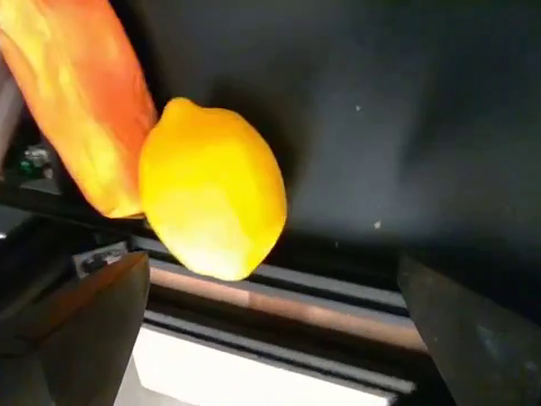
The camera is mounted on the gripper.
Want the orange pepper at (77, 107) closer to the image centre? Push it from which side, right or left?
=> Left
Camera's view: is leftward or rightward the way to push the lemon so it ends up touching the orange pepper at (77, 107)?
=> Leftward
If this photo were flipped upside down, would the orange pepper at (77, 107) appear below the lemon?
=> Yes
